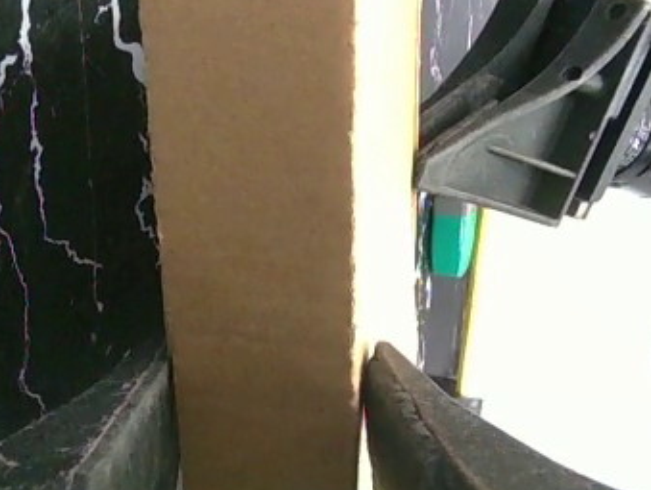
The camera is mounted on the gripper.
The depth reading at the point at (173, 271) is 11.5 cm.
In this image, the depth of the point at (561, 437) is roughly 55.8 cm.
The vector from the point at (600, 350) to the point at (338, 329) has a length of 50.3 cm.
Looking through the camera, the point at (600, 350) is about 56.9 cm away.
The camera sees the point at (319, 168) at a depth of 10.5 cm.
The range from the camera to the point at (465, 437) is 9.3 cm.
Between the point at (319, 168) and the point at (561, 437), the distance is 50.8 cm.
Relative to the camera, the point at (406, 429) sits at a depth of 9.9 cm.
